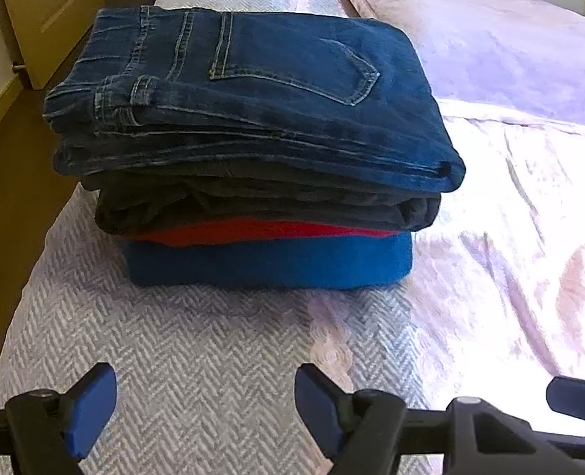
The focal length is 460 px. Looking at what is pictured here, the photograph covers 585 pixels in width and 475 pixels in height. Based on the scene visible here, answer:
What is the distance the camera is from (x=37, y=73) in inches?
59.28

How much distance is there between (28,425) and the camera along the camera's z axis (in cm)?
7.4

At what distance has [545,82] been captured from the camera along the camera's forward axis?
2.167ft

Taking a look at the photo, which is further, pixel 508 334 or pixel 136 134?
pixel 508 334

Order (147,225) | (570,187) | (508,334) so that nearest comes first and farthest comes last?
(147,225) < (508,334) < (570,187)

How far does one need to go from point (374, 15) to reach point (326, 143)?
56.0cm

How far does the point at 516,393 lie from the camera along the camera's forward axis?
1.230 ft

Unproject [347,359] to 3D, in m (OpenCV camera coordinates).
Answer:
(0.049, 0.101, 0.377)

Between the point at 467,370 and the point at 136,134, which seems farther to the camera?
the point at 467,370

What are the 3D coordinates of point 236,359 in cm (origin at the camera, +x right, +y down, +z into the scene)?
(-4.5, 10.2, 37.0)

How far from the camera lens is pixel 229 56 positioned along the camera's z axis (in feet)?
1.06

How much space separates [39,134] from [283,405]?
4.675 ft

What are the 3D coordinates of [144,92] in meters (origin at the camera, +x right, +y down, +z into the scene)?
(-0.091, -0.094, 0.269)

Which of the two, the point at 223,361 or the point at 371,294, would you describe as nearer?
the point at 223,361

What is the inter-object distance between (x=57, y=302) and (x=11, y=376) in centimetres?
7.8

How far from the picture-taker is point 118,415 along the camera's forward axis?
31.4 centimetres

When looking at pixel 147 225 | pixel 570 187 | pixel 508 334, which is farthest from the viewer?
pixel 570 187

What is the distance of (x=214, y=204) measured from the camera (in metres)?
0.34

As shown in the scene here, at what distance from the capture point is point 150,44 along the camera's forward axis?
34.8 centimetres

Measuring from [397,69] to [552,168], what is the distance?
384 millimetres

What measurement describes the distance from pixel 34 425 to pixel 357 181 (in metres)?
0.28

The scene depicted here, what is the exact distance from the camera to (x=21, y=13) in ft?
4.31

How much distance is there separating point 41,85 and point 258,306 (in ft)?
5.30
